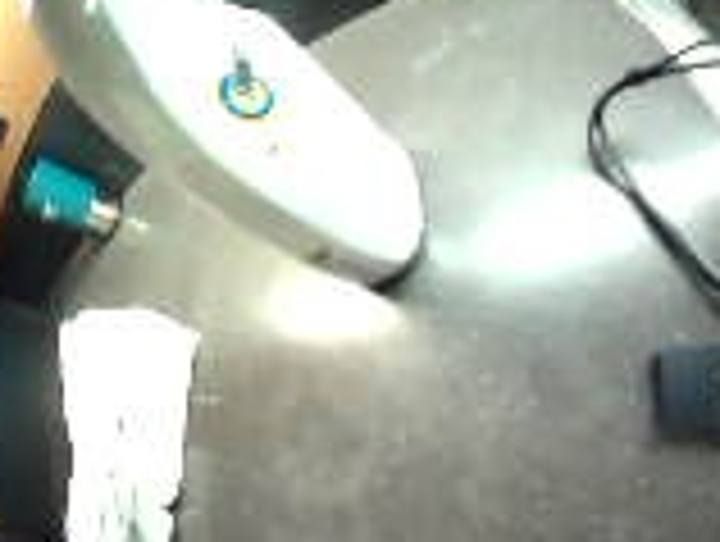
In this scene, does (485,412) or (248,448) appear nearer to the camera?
(485,412)

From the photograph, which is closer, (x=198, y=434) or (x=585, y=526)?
(x=585, y=526)

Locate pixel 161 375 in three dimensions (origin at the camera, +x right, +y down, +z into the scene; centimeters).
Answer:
(-19.4, 9.9, 32.3)

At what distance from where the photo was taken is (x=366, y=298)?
241 millimetres

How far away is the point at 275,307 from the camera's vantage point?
0.279 meters

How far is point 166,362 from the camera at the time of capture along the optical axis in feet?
1.070

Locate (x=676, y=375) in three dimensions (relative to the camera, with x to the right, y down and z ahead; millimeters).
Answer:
(144, 51, 126)

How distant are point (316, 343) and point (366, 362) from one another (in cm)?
4.1

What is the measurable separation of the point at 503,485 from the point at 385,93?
0.297m

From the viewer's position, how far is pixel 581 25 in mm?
216

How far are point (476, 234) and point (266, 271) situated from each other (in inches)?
6.59

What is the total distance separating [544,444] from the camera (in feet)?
0.533

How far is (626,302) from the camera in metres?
0.160

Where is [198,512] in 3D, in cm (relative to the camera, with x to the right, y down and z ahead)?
(-15.0, 20.9, 26.7)

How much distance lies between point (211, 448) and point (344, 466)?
13.0cm

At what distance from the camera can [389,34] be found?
0.320 metres

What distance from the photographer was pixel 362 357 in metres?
0.230

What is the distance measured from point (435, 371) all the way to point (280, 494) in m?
0.145

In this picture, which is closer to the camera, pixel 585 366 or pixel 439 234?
pixel 585 366

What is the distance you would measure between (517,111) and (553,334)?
152mm

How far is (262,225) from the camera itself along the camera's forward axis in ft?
0.486
